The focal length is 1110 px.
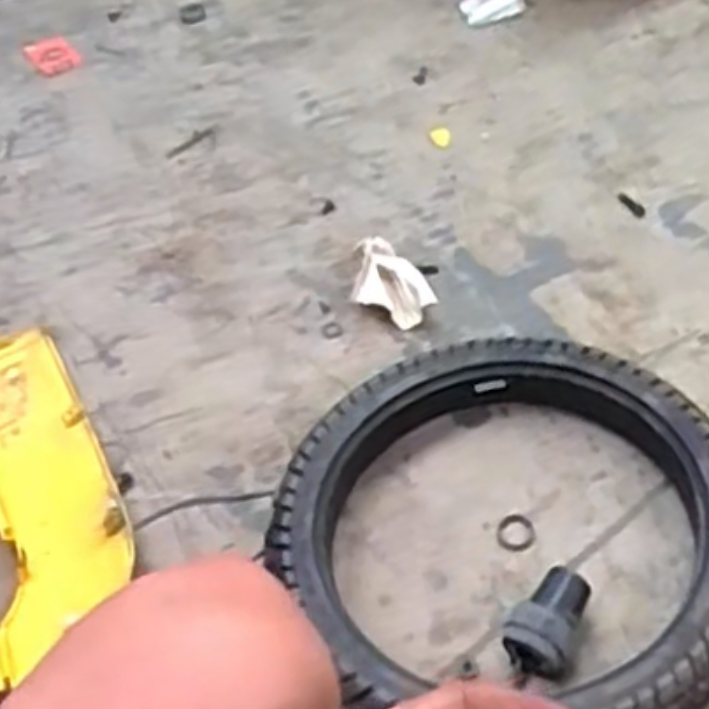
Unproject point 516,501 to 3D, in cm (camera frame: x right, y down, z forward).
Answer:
(13.4, 12.0, 91.9)

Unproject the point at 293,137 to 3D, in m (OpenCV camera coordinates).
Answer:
(-0.066, -0.237, 1.211)

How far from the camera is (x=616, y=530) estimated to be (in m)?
0.893

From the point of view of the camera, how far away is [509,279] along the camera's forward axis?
1072 mm

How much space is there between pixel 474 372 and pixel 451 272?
16.6 cm

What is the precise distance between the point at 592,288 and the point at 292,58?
1.590 ft

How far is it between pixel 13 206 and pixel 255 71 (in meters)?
0.314

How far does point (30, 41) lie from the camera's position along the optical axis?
1.339 meters

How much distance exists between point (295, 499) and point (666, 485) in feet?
0.996

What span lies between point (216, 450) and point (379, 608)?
21.0 cm

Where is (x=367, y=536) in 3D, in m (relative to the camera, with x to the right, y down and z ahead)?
(0.011, 0.146, 0.915)

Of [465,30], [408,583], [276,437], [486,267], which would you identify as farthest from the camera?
[465,30]

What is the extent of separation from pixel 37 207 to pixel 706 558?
75.9cm

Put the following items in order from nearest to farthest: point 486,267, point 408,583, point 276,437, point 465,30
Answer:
1. point 408,583
2. point 276,437
3. point 486,267
4. point 465,30

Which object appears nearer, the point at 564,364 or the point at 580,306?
the point at 564,364

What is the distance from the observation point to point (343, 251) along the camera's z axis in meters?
1.110

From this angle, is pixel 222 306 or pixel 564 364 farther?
pixel 222 306

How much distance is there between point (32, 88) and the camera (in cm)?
129.0

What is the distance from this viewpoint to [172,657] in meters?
0.407

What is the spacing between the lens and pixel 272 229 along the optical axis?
1.154m

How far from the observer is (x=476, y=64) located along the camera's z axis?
1.283 meters

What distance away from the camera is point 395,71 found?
129.2 centimetres

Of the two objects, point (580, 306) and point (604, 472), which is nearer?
point (604, 472)
